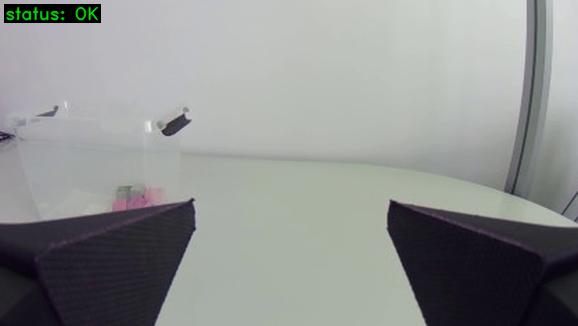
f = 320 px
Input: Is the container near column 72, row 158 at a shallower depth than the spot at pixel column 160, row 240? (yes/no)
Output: No.
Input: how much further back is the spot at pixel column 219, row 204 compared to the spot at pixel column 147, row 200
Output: Roughly 151 millimetres.
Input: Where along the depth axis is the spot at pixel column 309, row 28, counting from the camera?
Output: Estimated at 720 millimetres.
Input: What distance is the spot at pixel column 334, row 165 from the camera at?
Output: 770 millimetres, roughly.
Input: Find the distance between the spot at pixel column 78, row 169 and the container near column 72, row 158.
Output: About 18 millimetres apart.
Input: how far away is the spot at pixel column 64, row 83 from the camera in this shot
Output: It's 765 millimetres away.
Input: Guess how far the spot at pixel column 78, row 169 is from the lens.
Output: Depth: 371 millimetres.
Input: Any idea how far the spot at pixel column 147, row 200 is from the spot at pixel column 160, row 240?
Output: They're about 352 millimetres apart.
